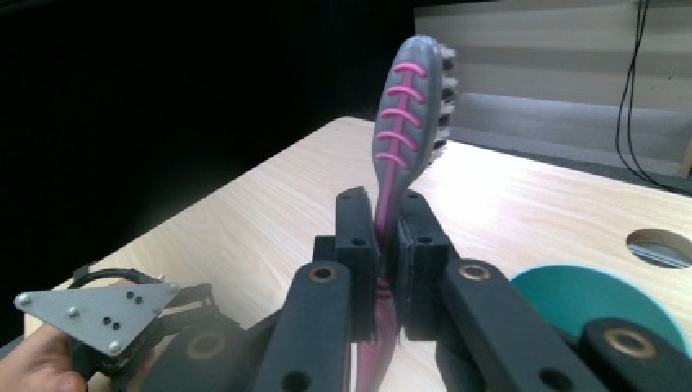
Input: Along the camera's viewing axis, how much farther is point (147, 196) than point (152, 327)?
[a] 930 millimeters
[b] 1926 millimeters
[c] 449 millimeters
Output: [a] 930 millimeters
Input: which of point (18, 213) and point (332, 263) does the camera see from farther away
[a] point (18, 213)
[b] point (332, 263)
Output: [a] point (18, 213)
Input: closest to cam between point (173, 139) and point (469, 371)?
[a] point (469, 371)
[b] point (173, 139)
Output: [a] point (469, 371)
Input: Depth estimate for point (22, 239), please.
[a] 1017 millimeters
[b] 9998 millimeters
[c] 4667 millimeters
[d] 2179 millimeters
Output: [a] 1017 millimeters
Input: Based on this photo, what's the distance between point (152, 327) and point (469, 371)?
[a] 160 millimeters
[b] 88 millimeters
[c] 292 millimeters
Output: [c] 292 millimeters
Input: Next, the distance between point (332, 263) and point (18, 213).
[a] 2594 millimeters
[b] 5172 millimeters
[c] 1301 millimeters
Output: [c] 1301 millimeters
